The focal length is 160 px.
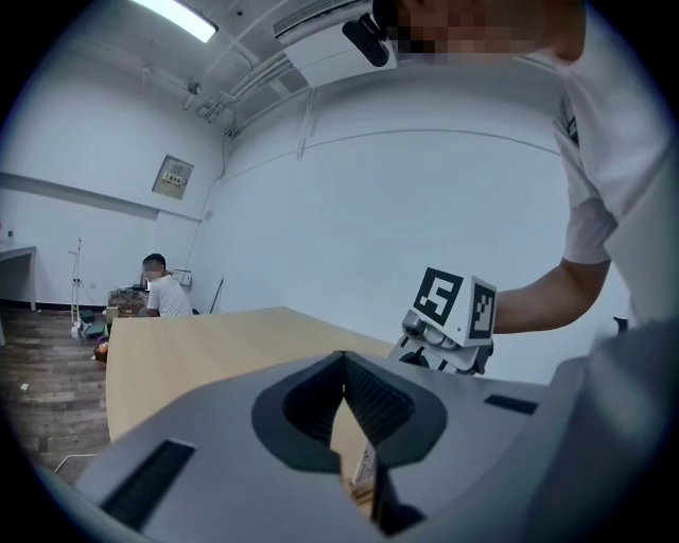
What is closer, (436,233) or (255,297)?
(436,233)

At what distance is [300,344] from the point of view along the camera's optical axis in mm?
663

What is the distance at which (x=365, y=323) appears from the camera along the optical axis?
0.93m

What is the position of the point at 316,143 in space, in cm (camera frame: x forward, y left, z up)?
(121.4, 20.7, 114.7)

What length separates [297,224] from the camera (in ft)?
3.98

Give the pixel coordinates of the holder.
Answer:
(365, 467)

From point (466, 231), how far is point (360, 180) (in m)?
0.73

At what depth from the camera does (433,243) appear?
2.617 feet

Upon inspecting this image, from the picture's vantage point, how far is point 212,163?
1.93 metres

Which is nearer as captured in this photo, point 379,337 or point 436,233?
point 436,233

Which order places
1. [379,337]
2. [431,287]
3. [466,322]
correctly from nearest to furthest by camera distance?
1. [466,322]
2. [431,287]
3. [379,337]

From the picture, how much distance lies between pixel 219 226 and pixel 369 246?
2089mm

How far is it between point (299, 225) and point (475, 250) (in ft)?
3.85

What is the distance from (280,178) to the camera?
1362 mm

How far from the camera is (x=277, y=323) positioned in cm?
83.5

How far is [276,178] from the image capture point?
54.82 inches

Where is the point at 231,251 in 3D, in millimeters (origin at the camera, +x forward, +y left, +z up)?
(1625, 1234, 215)

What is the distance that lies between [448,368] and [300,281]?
1096 millimetres
